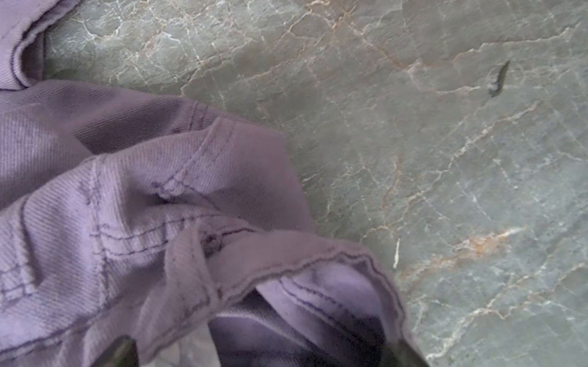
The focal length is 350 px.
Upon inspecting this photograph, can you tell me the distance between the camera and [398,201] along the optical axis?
0.211 m

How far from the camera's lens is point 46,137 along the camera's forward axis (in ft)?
0.499

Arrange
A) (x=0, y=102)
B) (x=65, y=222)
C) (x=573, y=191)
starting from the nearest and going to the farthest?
(x=65, y=222) → (x=0, y=102) → (x=573, y=191)

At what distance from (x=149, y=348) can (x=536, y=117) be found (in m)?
0.230

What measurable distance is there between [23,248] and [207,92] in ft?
0.404

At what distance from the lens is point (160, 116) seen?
0.202 metres

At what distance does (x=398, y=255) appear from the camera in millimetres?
209

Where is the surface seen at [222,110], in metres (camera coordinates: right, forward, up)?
(-0.045, 0.210, 0.042)

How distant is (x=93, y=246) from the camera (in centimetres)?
13.1

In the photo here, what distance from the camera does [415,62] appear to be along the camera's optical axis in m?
0.216

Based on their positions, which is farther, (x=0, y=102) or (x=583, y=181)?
(x=583, y=181)

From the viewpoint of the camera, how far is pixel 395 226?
210 millimetres

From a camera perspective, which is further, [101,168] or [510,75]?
[510,75]

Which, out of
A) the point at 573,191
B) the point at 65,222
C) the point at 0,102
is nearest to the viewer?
the point at 65,222

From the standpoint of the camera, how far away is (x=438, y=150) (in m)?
0.213

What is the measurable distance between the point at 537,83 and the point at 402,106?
8.0cm

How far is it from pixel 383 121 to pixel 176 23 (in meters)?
0.141

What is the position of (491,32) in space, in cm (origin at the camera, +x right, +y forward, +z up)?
(11.9, 21.8, 8.6)

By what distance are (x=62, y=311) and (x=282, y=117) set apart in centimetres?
14.1

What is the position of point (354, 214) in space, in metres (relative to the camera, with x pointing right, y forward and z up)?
(0.034, 0.209, -0.016)

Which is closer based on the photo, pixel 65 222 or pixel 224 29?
pixel 65 222

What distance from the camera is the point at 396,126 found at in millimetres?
213

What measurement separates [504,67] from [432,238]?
0.344 ft
